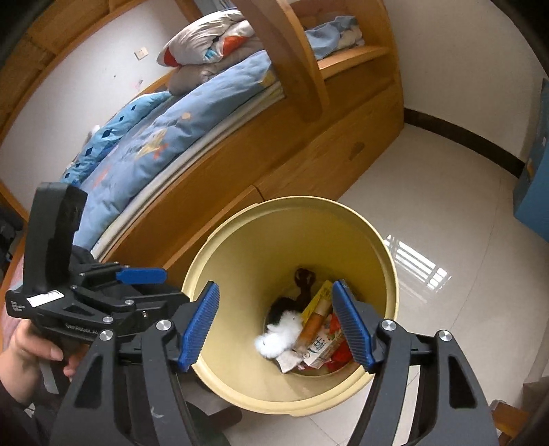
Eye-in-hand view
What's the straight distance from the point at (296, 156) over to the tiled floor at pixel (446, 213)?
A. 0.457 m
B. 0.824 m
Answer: A
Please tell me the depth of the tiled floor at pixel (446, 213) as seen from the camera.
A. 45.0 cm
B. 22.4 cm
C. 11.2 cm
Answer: A
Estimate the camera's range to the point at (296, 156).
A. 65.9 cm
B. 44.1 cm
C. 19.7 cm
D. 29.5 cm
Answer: B
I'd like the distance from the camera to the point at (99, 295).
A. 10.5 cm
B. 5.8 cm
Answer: A
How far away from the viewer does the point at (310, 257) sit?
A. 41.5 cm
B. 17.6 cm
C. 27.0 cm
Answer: A
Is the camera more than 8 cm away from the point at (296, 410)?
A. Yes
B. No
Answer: A
